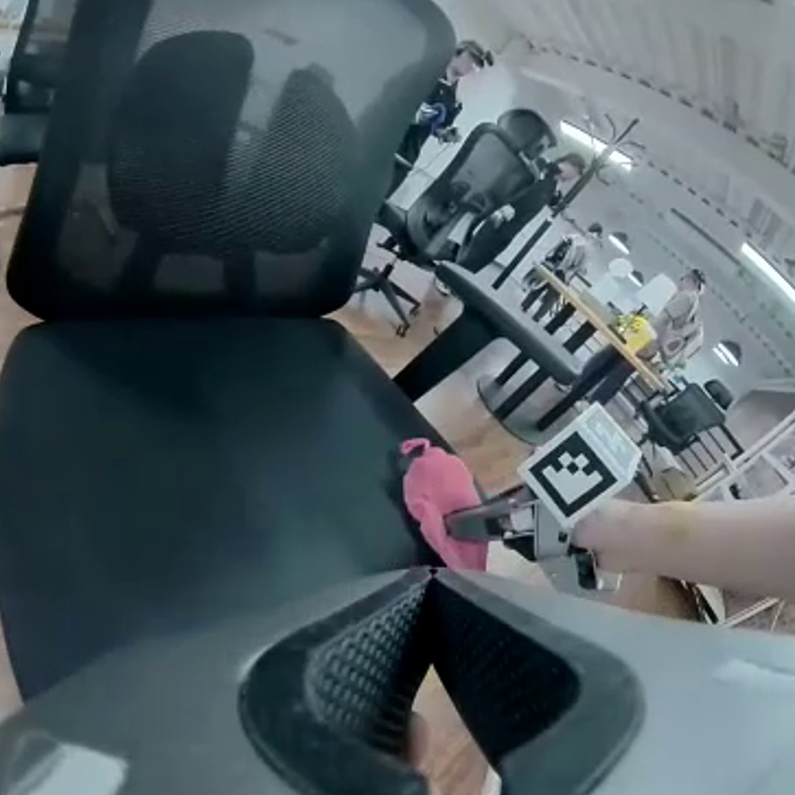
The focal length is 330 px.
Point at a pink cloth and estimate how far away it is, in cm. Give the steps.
Pixel: (436, 487)
Edge pixels: (410, 511), (477, 499)
Size in the image = √((477 - 410)² + (511 - 499)²) = 68 px
Real size ≈ 7.5 cm
Depth = focal length × real size / size in the image = 330 × 7.5 / 68 = 36.4 cm
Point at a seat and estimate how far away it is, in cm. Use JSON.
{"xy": [487, 176], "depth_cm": 116.8}
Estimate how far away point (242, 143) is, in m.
0.27
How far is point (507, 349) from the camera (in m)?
2.54
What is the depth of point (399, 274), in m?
2.25
